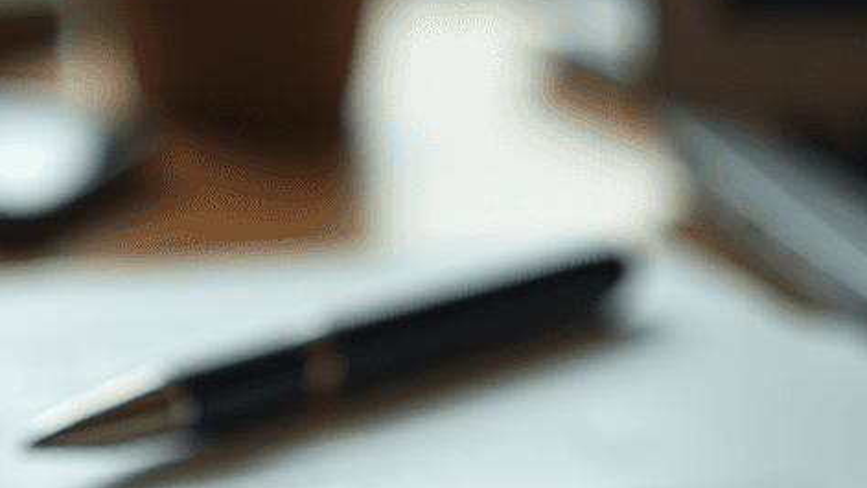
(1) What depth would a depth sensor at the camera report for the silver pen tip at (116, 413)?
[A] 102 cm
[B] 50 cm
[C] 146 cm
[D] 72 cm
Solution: [B] 50 cm
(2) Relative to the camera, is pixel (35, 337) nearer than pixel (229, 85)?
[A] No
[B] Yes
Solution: [B] Yes
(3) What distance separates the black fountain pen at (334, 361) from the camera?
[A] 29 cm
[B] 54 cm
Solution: [B] 54 cm
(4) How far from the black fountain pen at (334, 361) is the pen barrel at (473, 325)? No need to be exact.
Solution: 4 cm
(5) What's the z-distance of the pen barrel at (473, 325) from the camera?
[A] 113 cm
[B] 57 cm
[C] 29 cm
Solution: [B] 57 cm
